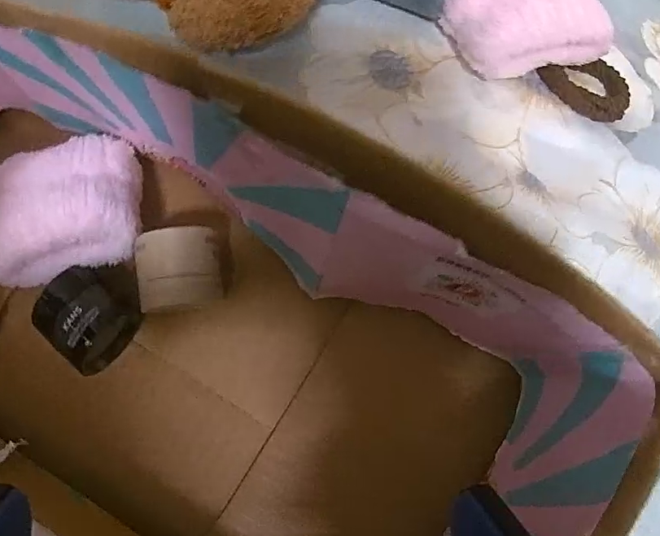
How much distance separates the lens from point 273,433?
18.3 centimetres

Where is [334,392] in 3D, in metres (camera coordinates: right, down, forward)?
(0.002, 0.047, 0.186)

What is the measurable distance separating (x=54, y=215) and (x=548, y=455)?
188 mm

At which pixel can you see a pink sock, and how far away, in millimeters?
(527,16), 183 millimeters

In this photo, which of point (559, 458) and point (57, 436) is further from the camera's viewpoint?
point (57, 436)

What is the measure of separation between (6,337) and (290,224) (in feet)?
0.472

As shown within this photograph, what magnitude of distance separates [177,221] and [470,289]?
0.122m

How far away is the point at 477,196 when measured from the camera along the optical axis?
20.5 cm

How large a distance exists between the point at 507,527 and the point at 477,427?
0.333 ft

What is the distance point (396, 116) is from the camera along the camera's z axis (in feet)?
0.699

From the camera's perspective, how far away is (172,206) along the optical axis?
0.654 ft

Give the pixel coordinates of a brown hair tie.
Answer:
[584,89]

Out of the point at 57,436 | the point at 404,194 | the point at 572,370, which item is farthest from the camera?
the point at 57,436

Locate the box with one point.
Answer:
(442,297)

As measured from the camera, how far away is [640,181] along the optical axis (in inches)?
8.19

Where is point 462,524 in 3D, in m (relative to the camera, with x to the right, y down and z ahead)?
(0.031, 0.054, 0.096)

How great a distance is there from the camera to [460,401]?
0.185 meters

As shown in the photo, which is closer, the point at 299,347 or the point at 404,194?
the point at 404,194

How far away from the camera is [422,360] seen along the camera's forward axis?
188mm

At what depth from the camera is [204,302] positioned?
17.4 centimetres
